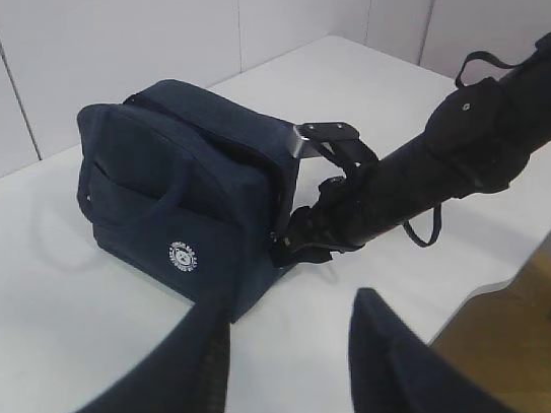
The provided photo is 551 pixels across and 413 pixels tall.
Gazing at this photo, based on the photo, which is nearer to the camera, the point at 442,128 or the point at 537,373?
the point at 442,128

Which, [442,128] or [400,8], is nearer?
[442,128]

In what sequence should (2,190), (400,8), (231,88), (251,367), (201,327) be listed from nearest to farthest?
(201,327)
(251,367)
(2,190)
(231,88)
(400,8)

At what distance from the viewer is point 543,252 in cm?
155.0

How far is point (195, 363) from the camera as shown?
8.5 cm

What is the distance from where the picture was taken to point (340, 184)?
1.490 feet

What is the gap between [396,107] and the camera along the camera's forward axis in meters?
0.86

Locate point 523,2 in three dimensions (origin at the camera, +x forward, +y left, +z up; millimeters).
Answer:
(1185, -591, 487)

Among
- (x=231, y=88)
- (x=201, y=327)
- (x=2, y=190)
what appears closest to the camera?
(x=201, y=327)

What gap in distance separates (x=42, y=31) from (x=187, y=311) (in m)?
0.39

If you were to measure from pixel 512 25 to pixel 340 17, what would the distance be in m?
0.48

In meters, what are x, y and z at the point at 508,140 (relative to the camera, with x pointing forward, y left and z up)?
(0.352, -0.165, 0.047)

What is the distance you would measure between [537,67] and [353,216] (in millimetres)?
185

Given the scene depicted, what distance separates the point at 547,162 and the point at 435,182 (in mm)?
462

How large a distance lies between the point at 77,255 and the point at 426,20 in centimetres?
115.8

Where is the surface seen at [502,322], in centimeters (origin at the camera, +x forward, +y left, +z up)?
(140.2, -63.2, -32.1)

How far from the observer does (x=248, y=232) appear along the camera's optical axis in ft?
1.48

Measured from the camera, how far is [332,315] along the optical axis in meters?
0.54

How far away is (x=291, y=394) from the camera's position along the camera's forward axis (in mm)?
477

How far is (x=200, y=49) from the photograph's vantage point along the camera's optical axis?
32.58 inches

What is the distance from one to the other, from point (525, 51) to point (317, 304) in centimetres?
102.3

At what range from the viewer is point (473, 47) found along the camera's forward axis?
4.344ft
